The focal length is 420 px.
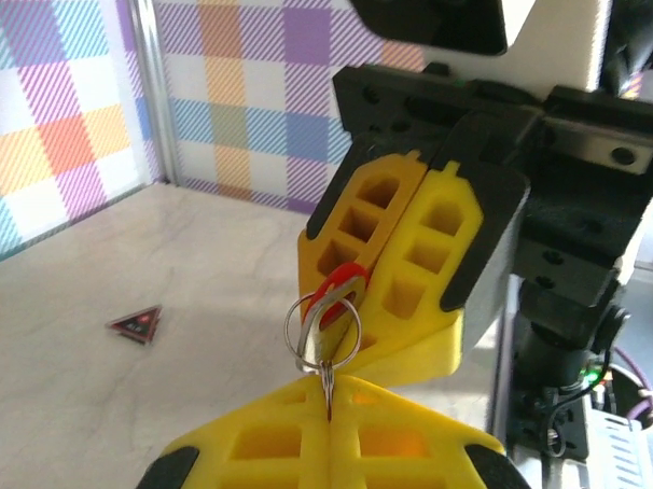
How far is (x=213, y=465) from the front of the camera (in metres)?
0.06

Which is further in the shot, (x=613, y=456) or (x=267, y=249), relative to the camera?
(x=267, y=249)

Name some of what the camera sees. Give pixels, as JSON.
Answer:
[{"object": "small silvery ring", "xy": [322, 327]}]

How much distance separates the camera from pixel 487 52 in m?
0.10

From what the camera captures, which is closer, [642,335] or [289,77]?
[642,335]

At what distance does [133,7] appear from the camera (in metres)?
0.78

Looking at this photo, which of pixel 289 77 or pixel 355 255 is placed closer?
pixel 355 255

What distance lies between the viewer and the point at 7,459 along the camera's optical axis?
37.2 centimetres

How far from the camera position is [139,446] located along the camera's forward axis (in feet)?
1.26

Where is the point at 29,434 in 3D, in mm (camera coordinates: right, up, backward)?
(-278, -178, -393)

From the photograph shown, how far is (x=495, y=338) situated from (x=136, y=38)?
82.7cm

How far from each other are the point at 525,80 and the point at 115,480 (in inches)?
16.45

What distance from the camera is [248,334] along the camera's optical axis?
51.4 cm

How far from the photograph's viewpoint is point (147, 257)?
65.4 cm

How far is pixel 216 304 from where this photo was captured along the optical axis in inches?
22.10

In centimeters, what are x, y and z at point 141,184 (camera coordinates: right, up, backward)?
(-40.1, 13.0, -91.2)

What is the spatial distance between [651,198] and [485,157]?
0.158 ft
